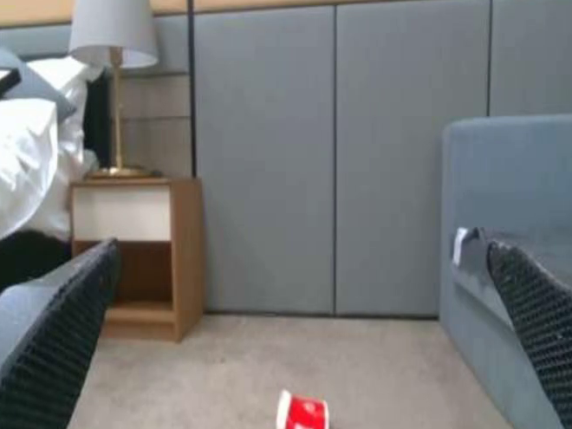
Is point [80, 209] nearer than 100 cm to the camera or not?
no
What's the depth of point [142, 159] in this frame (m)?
1.725 m
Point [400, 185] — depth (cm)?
162.0 cm
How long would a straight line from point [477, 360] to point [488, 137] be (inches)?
22.2 in
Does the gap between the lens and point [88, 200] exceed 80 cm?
yes
